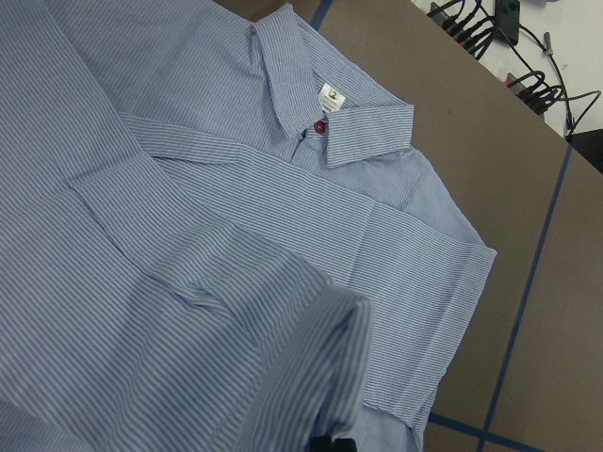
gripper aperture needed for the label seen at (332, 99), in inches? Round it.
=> 1in
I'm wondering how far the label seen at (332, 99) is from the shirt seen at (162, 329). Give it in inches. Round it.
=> 11in
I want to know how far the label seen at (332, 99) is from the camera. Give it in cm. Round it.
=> 42cm
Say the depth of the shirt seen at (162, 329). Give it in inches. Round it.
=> 10in
